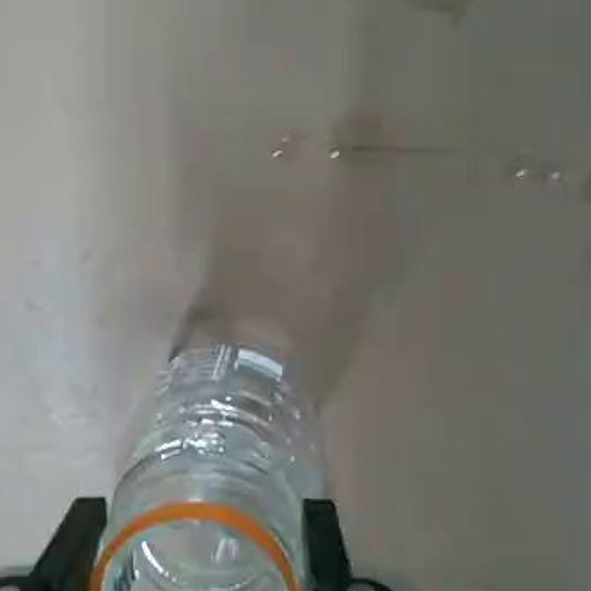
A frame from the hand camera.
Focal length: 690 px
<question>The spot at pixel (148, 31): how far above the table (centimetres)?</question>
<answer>Its height is 0.0 cm.</answer>
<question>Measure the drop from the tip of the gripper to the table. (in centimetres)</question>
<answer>I'd estimate 8.0 cm.</answer>
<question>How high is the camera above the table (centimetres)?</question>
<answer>It's 22.2 cm up.</answer>
